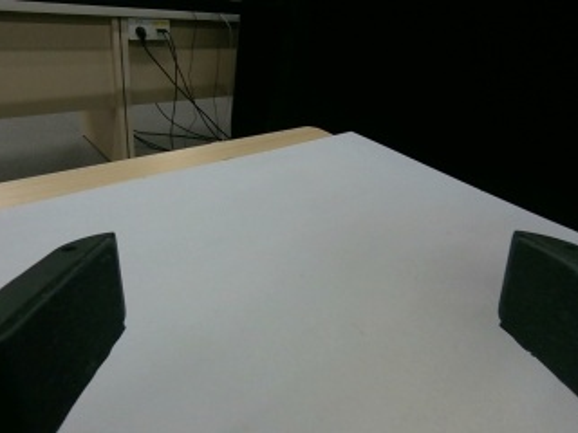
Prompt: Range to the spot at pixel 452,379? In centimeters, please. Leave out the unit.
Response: 28.9

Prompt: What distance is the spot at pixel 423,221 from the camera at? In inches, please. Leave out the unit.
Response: 18.6

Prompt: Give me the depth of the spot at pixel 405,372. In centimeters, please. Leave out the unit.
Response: 29.0

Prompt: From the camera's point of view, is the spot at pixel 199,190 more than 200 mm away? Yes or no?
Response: yes

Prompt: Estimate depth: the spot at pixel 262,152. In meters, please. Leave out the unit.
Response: 0.595

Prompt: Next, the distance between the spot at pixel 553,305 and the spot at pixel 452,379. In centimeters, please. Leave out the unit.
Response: 24.6

